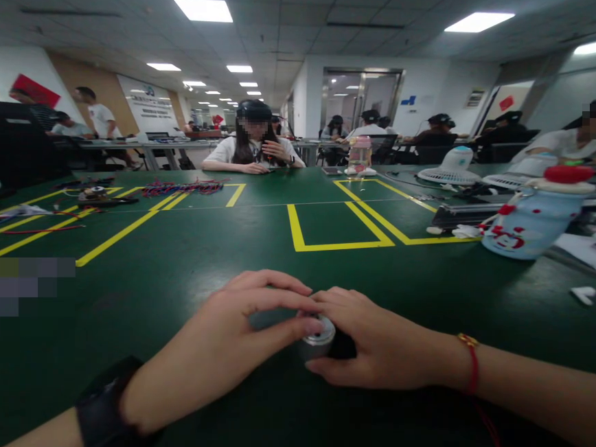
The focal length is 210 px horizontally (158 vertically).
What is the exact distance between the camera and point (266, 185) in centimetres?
101.7

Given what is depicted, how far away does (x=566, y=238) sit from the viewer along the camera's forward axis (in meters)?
0.431

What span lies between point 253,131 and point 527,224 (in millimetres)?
1235

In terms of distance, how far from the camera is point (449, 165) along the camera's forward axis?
80.9 centimetres

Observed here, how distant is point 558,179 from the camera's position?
0.956ft

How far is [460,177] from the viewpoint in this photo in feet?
2.682

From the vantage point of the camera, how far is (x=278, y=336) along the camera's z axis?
6.33 inches

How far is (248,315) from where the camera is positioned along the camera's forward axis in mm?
161

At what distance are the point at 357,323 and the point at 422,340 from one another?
0.055m

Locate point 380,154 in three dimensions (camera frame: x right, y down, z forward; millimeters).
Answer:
(976, -1100, 2454)

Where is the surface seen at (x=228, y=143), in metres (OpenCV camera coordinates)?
(-0.410, -0.622, 1.198)

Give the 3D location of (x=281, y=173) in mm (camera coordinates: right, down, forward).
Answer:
(-89, -346, 1075)

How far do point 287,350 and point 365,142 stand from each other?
0.841 metres

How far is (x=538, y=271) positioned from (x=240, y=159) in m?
1.240

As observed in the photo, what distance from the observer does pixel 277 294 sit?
0.173 metres

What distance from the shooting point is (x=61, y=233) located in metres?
0.477
